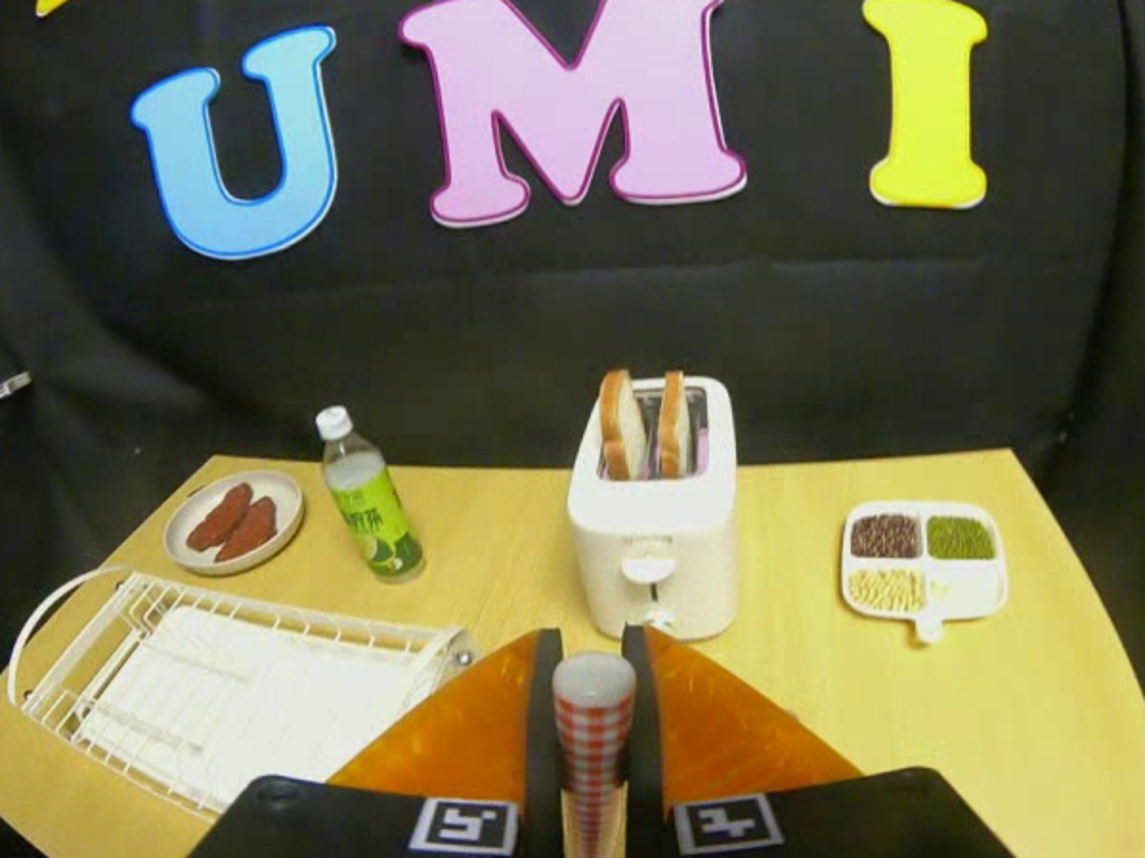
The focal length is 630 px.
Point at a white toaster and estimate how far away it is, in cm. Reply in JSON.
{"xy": [656, 526], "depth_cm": 40.8}
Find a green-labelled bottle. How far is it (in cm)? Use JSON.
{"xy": [350, 459], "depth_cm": 52.1}
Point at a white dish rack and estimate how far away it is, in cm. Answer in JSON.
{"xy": [207, 688], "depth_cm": 43.0}
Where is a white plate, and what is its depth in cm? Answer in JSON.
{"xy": [274, 484], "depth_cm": 73.2}
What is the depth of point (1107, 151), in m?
0.563
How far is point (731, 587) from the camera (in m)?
0.447
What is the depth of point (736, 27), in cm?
55.4
